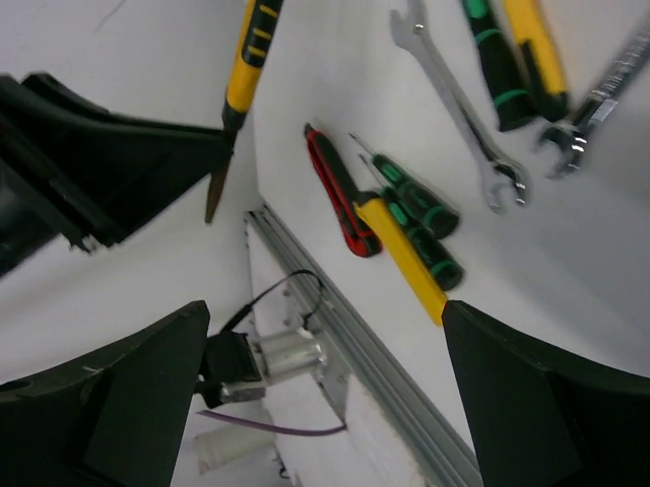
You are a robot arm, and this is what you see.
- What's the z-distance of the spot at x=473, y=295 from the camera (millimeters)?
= 258
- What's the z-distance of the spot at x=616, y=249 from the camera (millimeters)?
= 171
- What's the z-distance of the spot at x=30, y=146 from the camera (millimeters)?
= 199
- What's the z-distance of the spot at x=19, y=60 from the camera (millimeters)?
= 545
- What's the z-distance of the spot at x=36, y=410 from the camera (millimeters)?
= 62
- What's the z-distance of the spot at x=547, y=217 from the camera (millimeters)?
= 198
